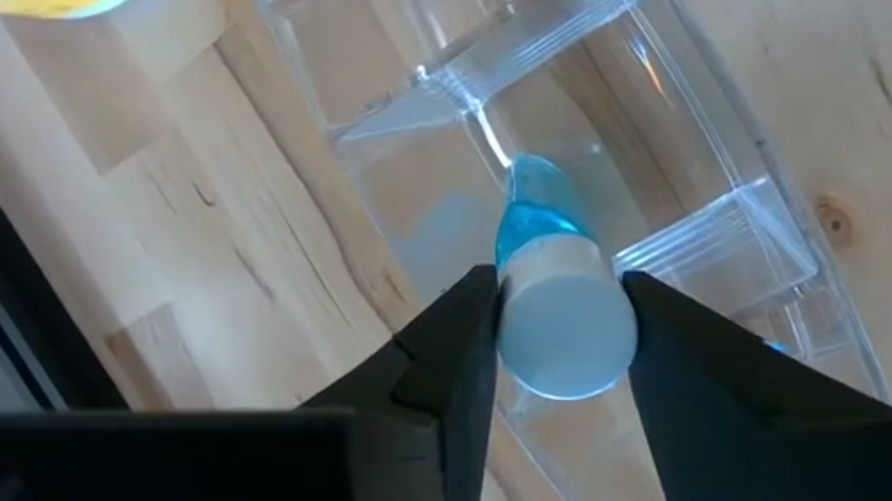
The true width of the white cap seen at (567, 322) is 2.1 centimeters.
